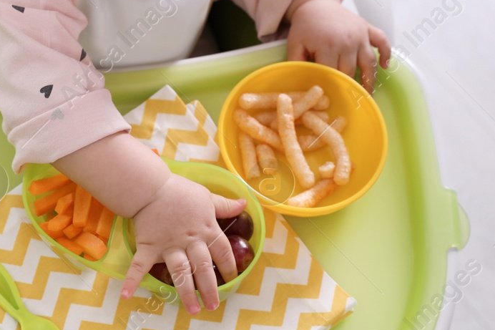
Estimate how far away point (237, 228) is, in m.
0.741
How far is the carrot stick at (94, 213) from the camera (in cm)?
75.8
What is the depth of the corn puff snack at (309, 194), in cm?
76.4
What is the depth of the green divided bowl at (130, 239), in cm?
74.7
